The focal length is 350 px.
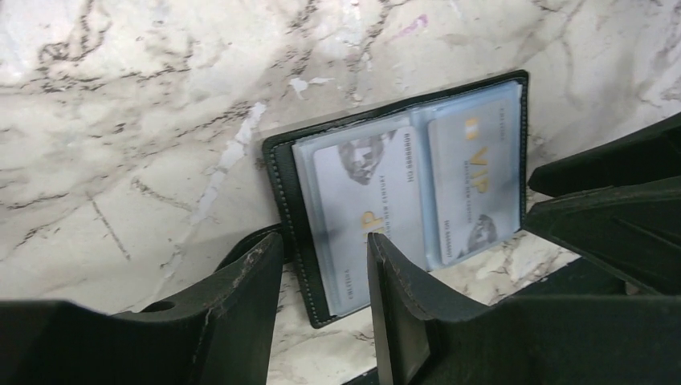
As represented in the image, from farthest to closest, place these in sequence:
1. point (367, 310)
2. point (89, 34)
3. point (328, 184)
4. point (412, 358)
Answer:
1. point (367, 310)
2. point (328, 184)
3. point (89, 34)
4. point (412, 358)

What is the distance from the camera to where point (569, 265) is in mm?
280

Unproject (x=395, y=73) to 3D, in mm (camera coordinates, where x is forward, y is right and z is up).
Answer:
(169, 25, 60)

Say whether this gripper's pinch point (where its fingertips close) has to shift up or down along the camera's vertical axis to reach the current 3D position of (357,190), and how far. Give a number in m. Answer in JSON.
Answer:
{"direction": "up", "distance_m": 0.022}

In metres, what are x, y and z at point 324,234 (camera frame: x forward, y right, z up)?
(0.164, -0.009, -0.018)

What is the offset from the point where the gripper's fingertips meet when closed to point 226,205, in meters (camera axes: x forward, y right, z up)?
(0.004, -0.045, 0.015)

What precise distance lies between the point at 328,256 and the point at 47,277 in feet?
0.369

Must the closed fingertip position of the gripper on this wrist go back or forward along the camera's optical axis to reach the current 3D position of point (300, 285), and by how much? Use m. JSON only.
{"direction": "forward", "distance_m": 0.020}

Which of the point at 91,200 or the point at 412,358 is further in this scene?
the point at 91,200

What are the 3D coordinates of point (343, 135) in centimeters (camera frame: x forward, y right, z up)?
(15.5, 0.0, 2.7)

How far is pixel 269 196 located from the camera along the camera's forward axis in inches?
6.31

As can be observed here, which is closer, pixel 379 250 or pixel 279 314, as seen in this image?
pixel 379 250

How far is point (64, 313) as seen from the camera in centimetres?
3.3

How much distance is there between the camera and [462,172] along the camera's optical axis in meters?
0.192

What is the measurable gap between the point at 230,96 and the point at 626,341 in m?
0.142

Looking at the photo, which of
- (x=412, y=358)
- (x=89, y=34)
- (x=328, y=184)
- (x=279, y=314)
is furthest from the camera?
(x=279, y=314)

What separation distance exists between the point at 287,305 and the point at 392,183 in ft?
0.271

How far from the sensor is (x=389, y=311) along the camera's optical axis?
0.271ft

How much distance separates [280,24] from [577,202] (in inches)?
5.99

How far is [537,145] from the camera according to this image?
0.225 m

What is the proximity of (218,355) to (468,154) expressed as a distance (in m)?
0.165

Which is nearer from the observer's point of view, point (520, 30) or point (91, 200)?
point (91, 200)

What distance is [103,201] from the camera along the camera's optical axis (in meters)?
0.133

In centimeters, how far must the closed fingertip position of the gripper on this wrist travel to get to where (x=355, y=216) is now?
2.5

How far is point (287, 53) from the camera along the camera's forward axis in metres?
0.146

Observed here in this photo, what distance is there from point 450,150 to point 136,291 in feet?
0.536

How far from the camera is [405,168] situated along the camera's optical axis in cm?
17.4
